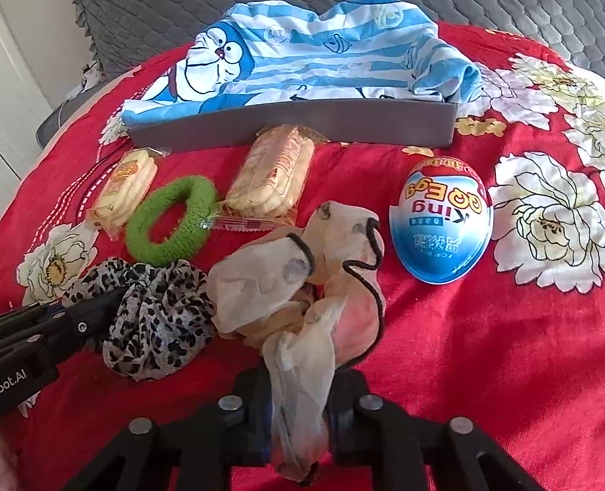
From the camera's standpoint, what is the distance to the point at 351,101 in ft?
0.599

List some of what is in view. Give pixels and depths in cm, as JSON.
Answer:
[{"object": "blue-and-red toy egg", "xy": [442, 222], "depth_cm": 11.5}, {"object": "sheer beige scrunchie", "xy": [300, 280], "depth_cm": 9.7}]

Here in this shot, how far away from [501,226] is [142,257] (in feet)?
0.717

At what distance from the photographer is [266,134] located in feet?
0.654

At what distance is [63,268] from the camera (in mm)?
213

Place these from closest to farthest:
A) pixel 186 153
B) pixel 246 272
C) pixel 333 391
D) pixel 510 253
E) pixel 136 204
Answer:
1. pixel 333 391
2. pixel 246 272
3. pixel 510 253
4. pixel 136 204
5. pixel 186 153

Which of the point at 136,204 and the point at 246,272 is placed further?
the point at 136,204

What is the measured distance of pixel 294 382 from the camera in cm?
8.0

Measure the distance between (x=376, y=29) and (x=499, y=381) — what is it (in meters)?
0.368

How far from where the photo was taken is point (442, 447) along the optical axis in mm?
58

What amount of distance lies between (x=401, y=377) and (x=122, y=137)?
1.256ft

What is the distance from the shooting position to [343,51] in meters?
0.314

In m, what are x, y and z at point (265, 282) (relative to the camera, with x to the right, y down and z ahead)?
(-0.013, 0.013, 0.101)

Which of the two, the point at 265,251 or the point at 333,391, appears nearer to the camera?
the point at 333,391

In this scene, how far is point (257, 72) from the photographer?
1.097 feet

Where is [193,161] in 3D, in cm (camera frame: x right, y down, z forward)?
(-9.7, -7.7, 24.4)

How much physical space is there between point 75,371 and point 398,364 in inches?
7.79

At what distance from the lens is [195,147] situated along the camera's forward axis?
0.826 ft
